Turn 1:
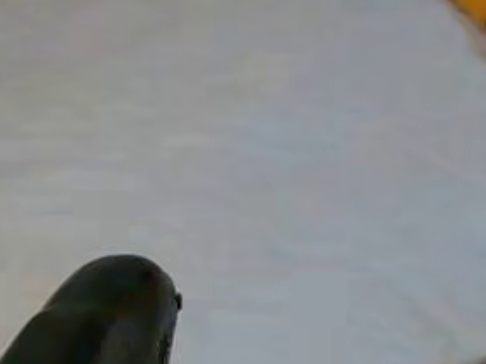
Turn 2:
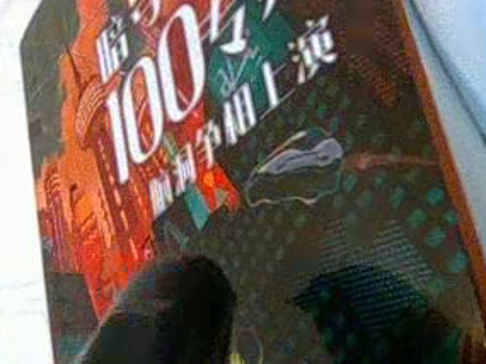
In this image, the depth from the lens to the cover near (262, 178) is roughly 12.8 centimetres.
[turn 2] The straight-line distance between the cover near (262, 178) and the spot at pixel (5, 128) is 15.0 centimetres.
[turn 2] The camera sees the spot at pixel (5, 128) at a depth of 25.2 centimetres.
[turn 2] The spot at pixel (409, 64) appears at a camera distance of 10.3 centimetres.
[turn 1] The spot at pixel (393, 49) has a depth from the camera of 55.1 centimetres.
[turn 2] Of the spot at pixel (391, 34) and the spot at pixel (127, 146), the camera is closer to the spot at pixel (391, 34).
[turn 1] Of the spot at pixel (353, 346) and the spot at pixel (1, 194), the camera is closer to the spot at pixel (353, 346).
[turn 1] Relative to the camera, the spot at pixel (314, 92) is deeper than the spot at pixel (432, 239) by 17.9 centimetres.
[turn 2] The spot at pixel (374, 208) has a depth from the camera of 10.4 centimetres.
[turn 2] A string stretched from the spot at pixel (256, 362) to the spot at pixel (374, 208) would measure 3.9 centimetres.
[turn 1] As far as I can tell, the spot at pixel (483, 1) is 53.5 centimetres from the camera.
